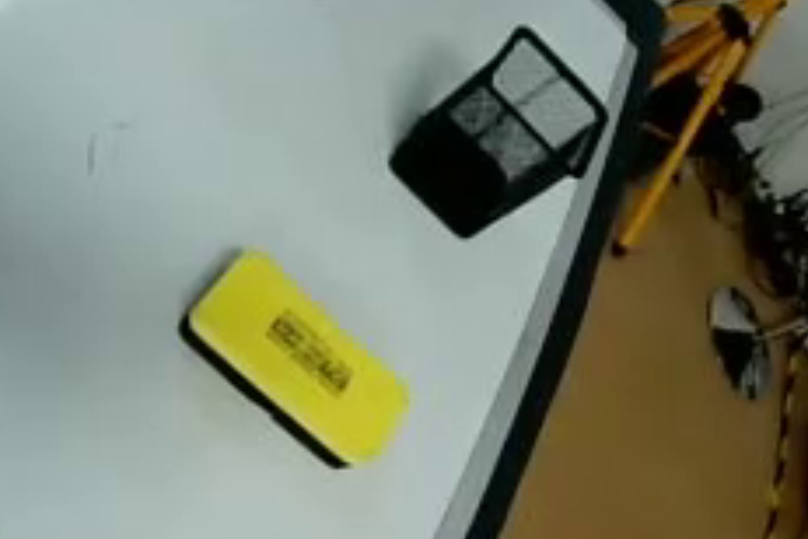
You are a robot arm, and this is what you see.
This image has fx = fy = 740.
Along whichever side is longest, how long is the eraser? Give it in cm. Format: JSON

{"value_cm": 11}

